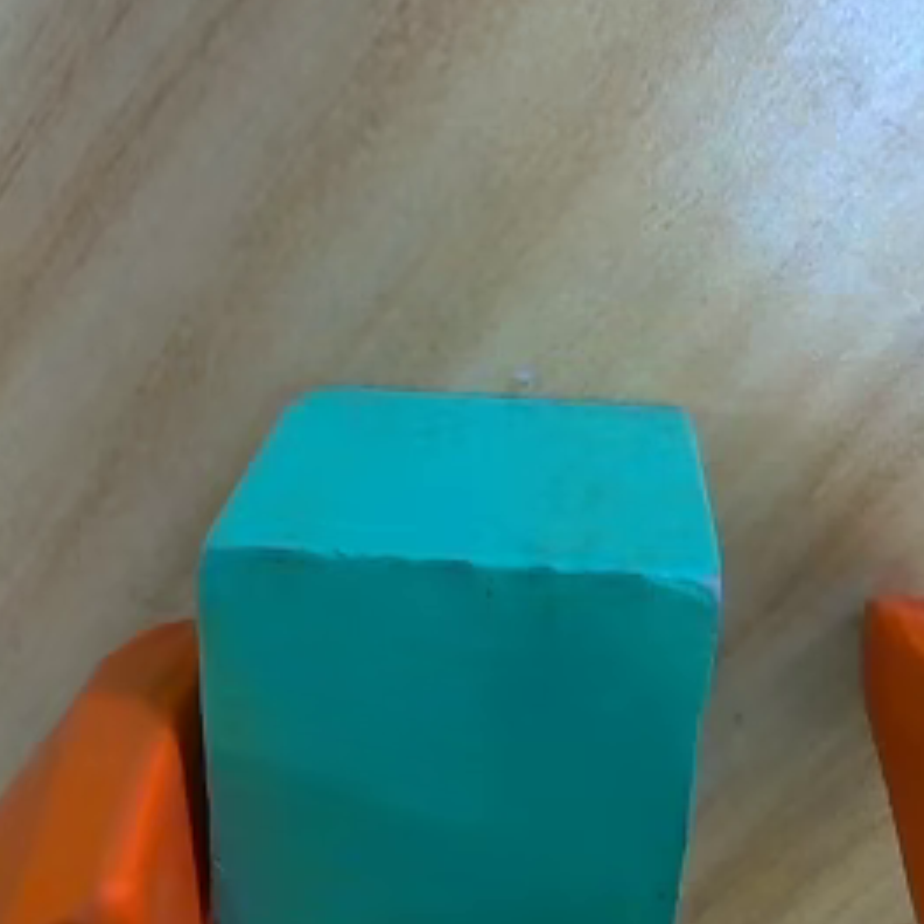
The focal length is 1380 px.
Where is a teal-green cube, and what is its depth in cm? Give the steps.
Location: (460, 593)
Opposite edges: (205, 668), (704, 699)
Size in pixels = sqrt((704 - 205)**2 + (699 - 668)**2) = 500 px
Actual size ~ 3.8 cm
Distance = focal length * actual size / size in pixels = 1380 * 3.8 / 500 = 10.5 cm
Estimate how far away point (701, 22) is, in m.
0.124
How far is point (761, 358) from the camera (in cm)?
13.7
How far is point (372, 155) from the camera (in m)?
0.131
